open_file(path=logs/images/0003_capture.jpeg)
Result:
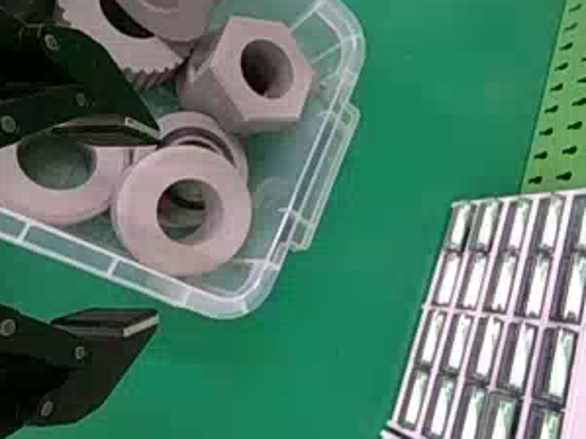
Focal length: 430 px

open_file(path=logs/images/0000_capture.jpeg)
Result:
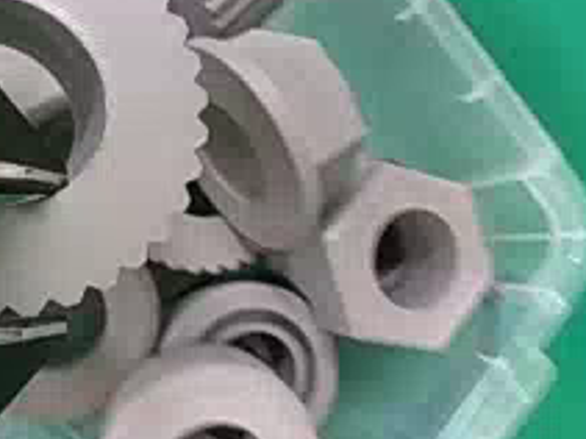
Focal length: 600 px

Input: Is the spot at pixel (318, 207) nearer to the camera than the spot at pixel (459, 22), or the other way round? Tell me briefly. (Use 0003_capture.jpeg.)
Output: The spot at pixel (318, 207), by the look of it.
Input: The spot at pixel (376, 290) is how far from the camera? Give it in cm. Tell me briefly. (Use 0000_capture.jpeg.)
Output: 28.7cm from the camera.
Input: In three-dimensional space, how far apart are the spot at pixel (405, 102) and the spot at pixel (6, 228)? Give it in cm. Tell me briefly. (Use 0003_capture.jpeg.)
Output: Around 49.4cm.
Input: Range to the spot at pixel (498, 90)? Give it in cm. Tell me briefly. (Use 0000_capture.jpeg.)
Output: Looks like 27.3cm.
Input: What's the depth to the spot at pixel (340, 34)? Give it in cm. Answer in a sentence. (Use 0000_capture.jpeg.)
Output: It's roughly 31.1cm from the lens.
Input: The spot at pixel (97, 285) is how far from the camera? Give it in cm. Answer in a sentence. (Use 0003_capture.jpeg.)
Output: It's roughly 38.9cm from the lens.
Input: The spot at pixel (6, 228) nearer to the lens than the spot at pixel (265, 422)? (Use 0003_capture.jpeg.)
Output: yes
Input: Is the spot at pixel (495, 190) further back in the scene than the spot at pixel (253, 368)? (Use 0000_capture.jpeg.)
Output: yes
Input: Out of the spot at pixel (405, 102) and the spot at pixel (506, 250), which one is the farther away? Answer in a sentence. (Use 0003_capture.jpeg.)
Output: The spot at pixel (405, 102) is more distant.
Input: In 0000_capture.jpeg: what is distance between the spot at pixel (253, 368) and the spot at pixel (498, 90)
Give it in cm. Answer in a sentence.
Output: I'd say 16.6cm.
